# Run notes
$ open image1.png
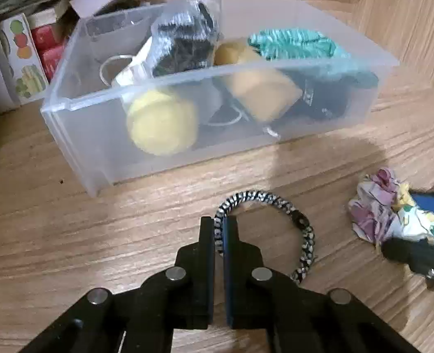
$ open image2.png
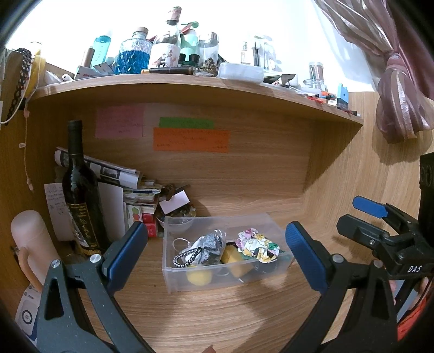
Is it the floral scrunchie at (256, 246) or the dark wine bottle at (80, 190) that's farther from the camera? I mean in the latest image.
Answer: The floral scrunchie, I'd say.
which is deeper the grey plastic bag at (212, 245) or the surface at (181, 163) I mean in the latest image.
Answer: The surface at (181, 163) is farther.
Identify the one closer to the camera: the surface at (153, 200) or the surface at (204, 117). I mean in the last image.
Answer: The surface at (153, 200) is closer.
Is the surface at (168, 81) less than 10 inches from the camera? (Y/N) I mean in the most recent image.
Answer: Y
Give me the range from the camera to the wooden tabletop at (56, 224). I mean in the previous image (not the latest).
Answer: Depth: 5.8 inches.
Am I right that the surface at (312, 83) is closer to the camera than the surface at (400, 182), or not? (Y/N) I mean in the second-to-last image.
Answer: Y
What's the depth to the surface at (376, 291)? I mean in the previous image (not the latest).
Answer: Close to 4.8 inches.
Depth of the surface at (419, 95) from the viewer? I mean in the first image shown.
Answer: Its depth is about 10.6 inches.
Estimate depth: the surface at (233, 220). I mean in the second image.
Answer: Roughly 15.9 inches.
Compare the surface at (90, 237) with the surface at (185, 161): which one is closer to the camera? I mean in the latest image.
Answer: The surface at (90, 237) is closer.
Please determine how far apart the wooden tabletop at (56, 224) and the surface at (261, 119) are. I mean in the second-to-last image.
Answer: 6.3 inches or so.
